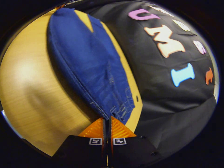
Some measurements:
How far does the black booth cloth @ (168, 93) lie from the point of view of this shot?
22.8 in.

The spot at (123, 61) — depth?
22.5 in.

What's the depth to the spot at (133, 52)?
25.1 in.

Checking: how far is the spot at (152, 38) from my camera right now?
20.0 in.

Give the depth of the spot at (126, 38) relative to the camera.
24.5 in.

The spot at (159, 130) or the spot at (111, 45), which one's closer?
The spot at (111, 45).

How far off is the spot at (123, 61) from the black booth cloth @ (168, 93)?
22.2 in.

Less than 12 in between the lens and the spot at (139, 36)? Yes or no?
No.

